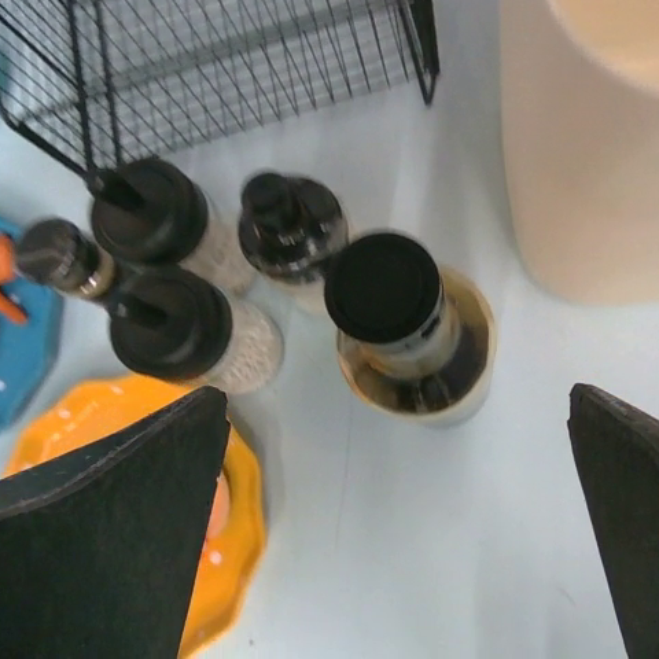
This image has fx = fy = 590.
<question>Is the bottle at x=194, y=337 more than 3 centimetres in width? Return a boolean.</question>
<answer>true</answer>
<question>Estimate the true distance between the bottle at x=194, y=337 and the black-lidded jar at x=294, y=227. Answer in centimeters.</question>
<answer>7.8 centimetres</answer>
